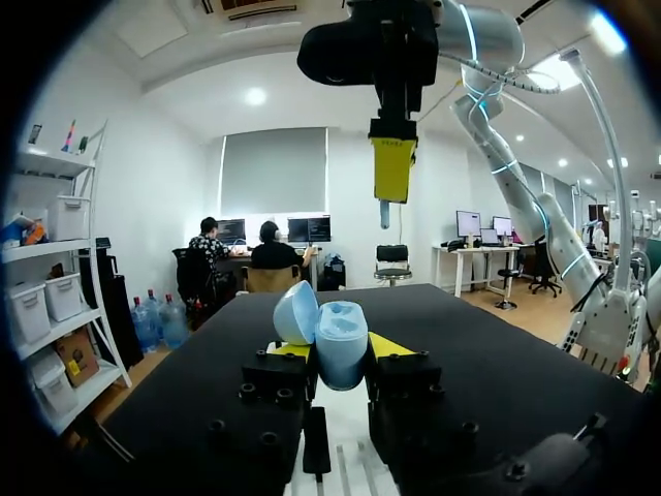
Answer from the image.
Input: camera to point x=160, y=188 distance pls
[cm] Roughly is fine. Tell me briefly.
Output: Around 172cm.
Input: camera to point x=317, y=238 distance pls
[cm] Roughly is fine. Tell me briefly.
Output: Around 275cm.
Input: camera to point x=398, y=178 distance pls
[cm] Roughly is fine. Tell me briefly.
Output: Around 12cm.
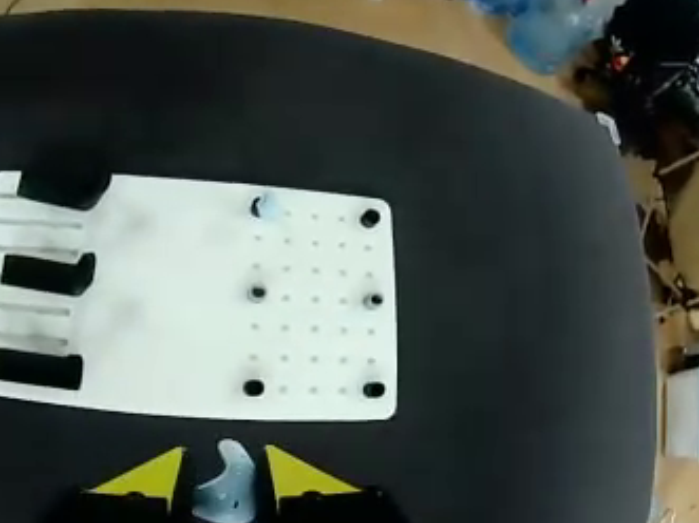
Input: camera to point x=184, y=62 distance pls
[cm] Roughly is fine. Tell me briefly.
Output: Around 33cm.
Input: camera to point x=174, y=209 distance pls
[cm] Roughly is fine. Tell me briefly.
Output: Around 28cm.
Input: camera to point x=195, y=79 distance pls
[cm] Roughly is fine. Tell me briefly.
Output: Around 33cm.
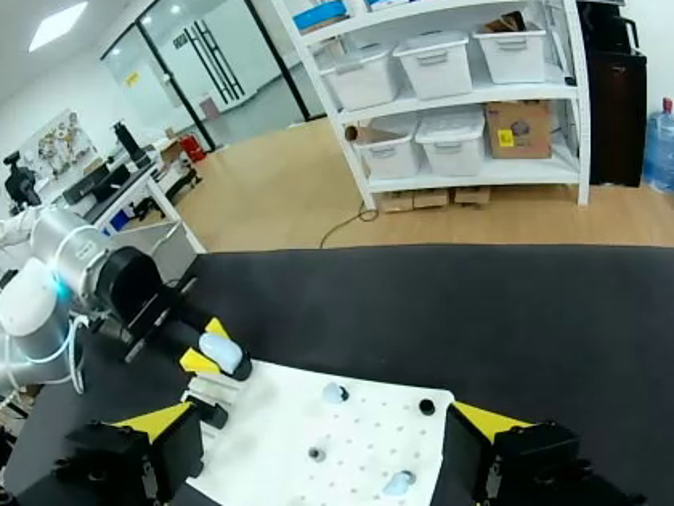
Input: camera to point x=135, y=400 distance pls
[cm] Roughly is fine. Tell me briefly.
Output: Around 39cm.
Input: camera to point x=198, y=206 distance pls
[cm] Roughly is fine. Tell me briefly.
Output: Around 309cm.
Input: camera to point x=397, y=40 distance pls
[cm] Roughly is fine. Tell me briefly.
Output: Around 153cm.
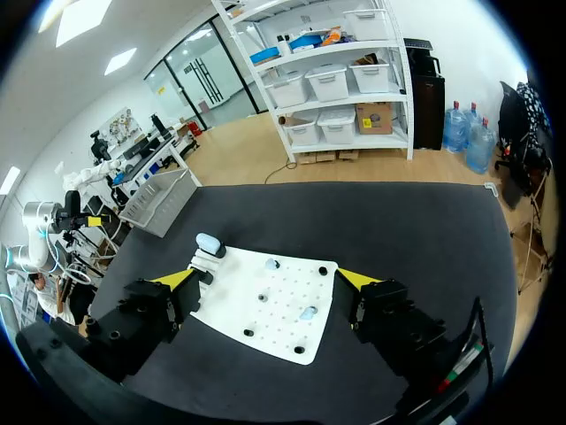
Input: camera to point x=210, y=292 distance pls
[cm] Roughly is fine. Tell me briefly.
Output: Around 30cm.
Input: camera to point x=236, y=65 distance pls
[cm] Roughly is fine. Tell me briefly.
Output: Around 277cm.
Input: camera to point x=174, y=159 distance pls
[cm] Roughly is fine. Tell me briefly.
Output: Around 358cm.
